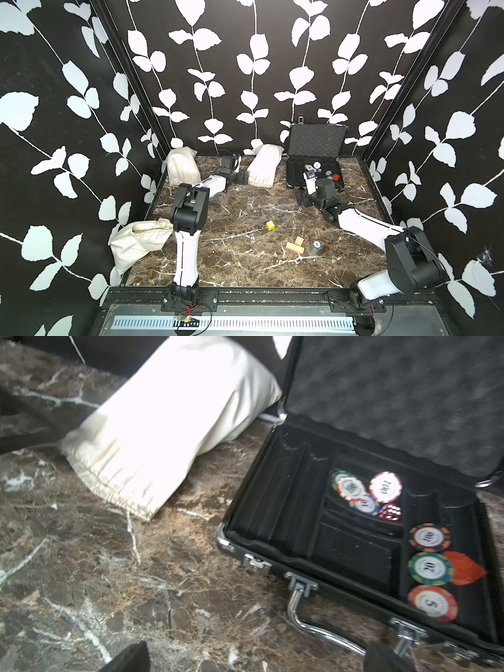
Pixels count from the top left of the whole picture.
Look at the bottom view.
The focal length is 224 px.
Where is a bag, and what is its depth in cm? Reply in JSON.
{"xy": [172, 423], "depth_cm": 27.6}
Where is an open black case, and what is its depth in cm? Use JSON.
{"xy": [421, 389], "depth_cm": 26.5}
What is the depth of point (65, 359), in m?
0.411
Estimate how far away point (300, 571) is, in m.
0.221
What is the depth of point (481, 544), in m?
0.266
